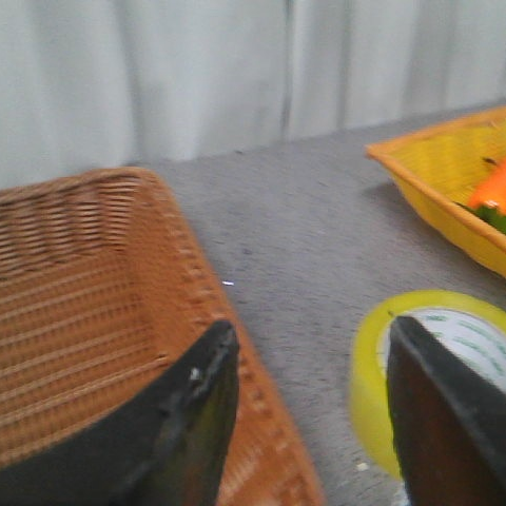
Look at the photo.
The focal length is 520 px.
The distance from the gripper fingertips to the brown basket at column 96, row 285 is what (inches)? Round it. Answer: Roughly 12 inches
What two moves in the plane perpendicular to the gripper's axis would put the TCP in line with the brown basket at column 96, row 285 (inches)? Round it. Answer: 6 inches left, 4 inches down
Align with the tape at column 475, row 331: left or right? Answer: Right
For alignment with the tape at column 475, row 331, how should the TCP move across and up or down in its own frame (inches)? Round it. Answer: 4 inches right, 4 inches down
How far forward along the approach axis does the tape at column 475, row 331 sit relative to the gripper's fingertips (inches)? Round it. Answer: Roughly 7 inches
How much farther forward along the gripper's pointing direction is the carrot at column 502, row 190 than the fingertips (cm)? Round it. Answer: Roughly 34 centimeters
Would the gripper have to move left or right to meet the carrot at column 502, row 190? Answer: Right
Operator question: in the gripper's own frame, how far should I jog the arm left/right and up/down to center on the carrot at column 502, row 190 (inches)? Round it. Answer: 7 inches right, 2 inches down
